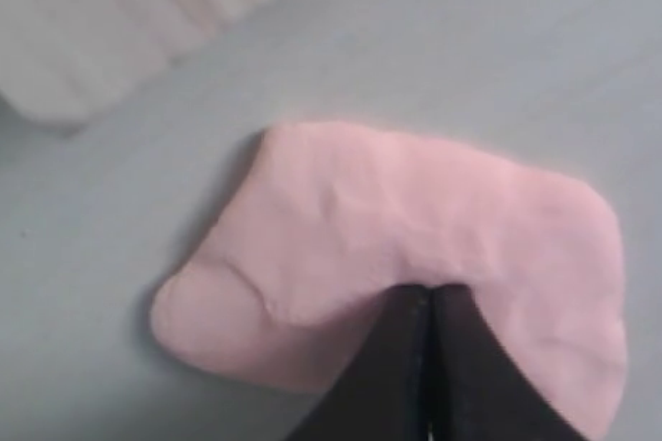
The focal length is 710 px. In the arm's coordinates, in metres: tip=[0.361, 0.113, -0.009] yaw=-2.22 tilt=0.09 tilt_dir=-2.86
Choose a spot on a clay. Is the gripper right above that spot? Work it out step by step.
Clay: pixel (346, 211)
Where the gripper would land: (426, 306)
Gap right in the picture ≈ -0.015 m
Gap up in the picture ≈ 0.024 m
Picture right, in the arm's axes = (cos(yaw), sin(yaw)) = (cos(-2.22), sin(-2.22)) = (-0.605, -0.797)
Picture up, in the arm's axes = (-sin(yaw), cos(yaw)) = (0.797, -0.605)
Move = gap right · picture right + gap up · picture up = -0.015 · (-0.605, -0.797) + 0.024 · (0.797, -0.605) = (0.028, -0.003) m
Goal = tip + move = (0.361, 0.113) + (0.028, -0.003) = (0.389, 0.110) m
Length of the move = √(0.028² + (-0.003)²) = 0.028 m
Lined up (within 0.02 m)? 0.028 ≥ 0.02, so no
